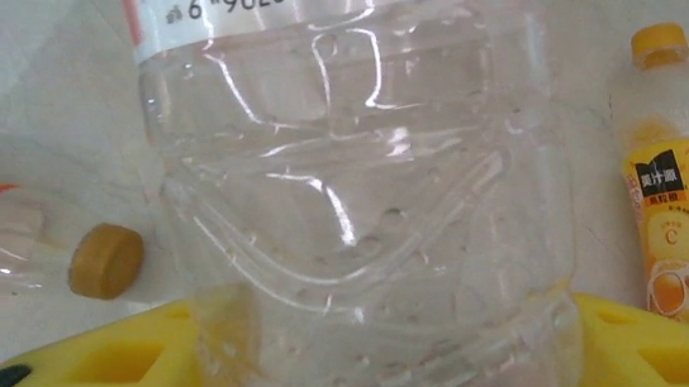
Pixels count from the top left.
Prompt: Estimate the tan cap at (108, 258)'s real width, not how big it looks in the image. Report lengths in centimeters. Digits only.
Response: 3.7

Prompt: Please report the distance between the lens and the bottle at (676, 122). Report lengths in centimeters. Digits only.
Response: 27.0

